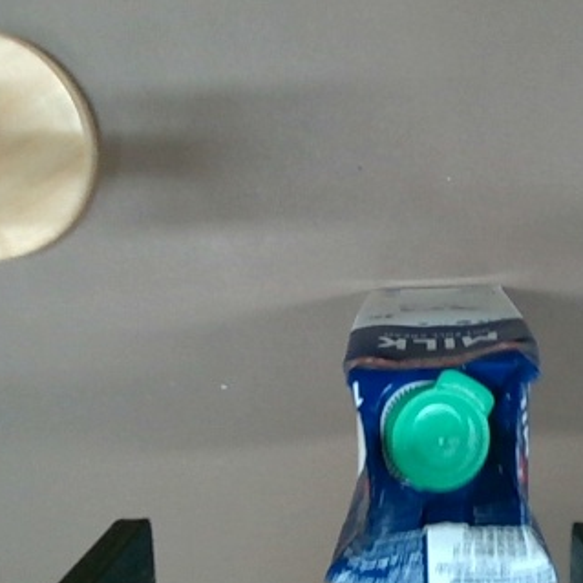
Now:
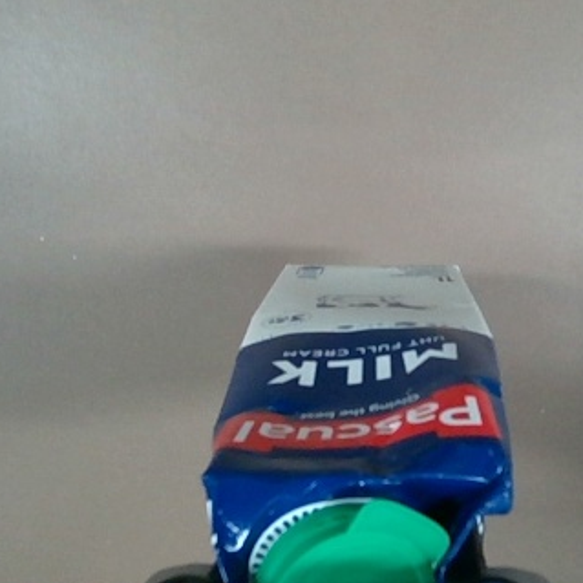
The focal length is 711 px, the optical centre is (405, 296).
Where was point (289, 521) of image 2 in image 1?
moved
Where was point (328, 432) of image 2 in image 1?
moved
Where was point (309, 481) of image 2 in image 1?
moved
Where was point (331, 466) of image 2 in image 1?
moved
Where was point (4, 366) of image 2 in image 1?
[536, 429]
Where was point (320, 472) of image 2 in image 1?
moved
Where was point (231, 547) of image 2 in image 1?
on the gripper
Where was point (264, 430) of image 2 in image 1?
moved
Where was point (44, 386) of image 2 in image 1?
[574, 442]
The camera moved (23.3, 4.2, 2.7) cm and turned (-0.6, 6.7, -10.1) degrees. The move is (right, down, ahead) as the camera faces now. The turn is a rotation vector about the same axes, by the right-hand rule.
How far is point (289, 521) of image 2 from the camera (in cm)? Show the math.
Match in image 1: it moved, so can't triangulate
Depth by eye ≈ 11.7 cm
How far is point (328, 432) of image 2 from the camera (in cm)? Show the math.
Match in image 1: it moved, so can't triangulate
Depth by eye ≈ 13.4 cm
